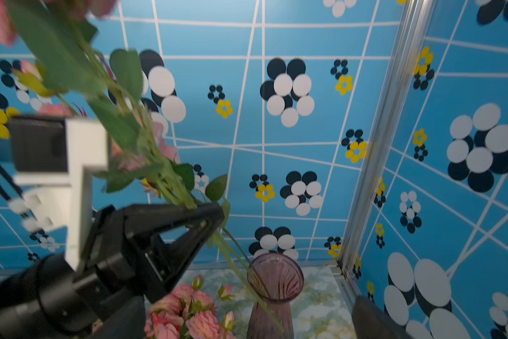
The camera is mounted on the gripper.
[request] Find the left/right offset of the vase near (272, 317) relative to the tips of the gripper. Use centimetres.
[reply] Right 4.7 cm
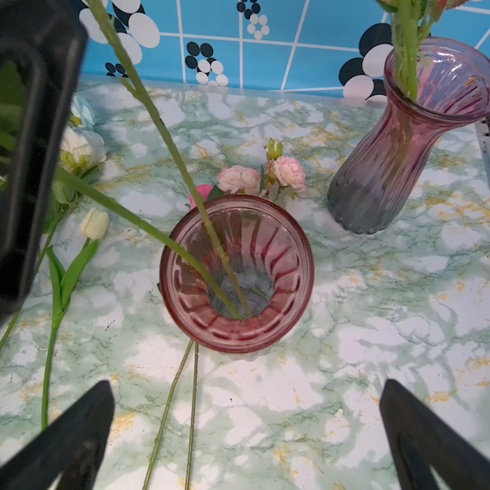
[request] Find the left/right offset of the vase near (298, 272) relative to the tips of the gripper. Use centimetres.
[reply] Right 3.7 cm
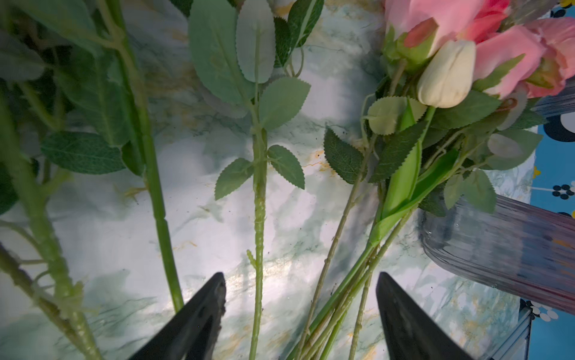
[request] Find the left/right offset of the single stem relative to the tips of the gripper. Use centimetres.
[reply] Left 3.0 cm
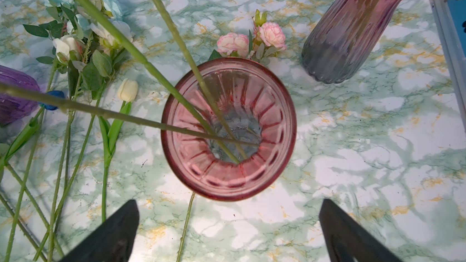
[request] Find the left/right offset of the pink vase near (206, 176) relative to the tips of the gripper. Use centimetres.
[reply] Left 1.3 cm
